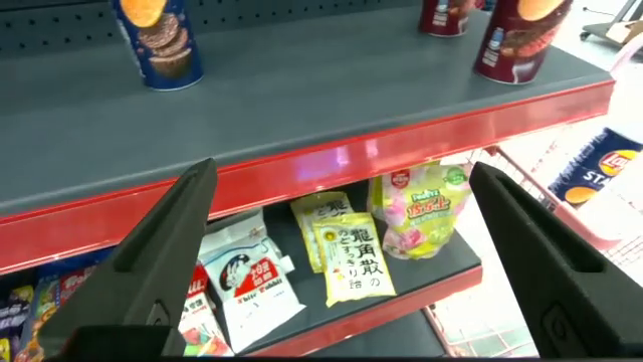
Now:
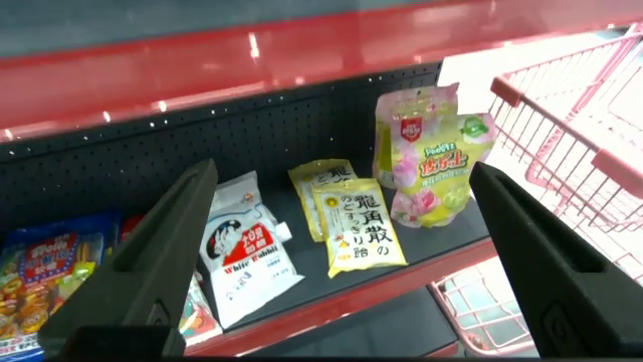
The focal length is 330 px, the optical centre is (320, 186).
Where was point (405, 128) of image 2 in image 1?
[395, 177]
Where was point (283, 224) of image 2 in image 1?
[287, 257]
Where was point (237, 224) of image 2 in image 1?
[246, 258]
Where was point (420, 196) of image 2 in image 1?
[408, 234]
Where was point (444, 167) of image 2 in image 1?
[429, 210]
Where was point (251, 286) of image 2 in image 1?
[259, 315]
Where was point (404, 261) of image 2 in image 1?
[394, 292]
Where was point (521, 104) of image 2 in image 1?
[497, 154]
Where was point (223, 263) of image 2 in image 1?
[234, 295]
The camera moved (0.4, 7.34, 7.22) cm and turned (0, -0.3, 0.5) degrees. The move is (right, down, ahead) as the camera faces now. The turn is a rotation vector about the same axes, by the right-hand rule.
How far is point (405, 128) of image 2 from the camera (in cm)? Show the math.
Same point in image 1: (395, 177)
Lens distortion: small
Corrected for the turn = (395, 177) rotated by (0, 0.3, -0.5) degrees = (397, 176)
Disparity in y = 176 - 128 = 48 px
Pixels from centre = 176 - 186 = -10 px
Depth = (focal length × move down - pixels from centre × move ahead) / disparity = (330 × 7.34 - (-10) × 7.22) / 48 = (2422.2 - (-72.2)) / 48 = 2494.4 / 48 = 52.0 cm
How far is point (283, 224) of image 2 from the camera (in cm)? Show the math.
Same point in image 1: (287, 257)
Lens distortion: small
Corrected for the turn = (287, 257) rotated by (0, 0.3, -0.5) degrees = (289, 257)
Disparity in y = 257 - 224 = 33 px
Pixels from centre = 257 - 186 = 71 px
Depth = (focal length × move down - pixels from centre × move ahead) / disparity = (330 × 7.34 - 71 × 7.22) / 33 = (2422.2 - 512.62) / 33 = 1909.58 / 33 = 57.9 cm
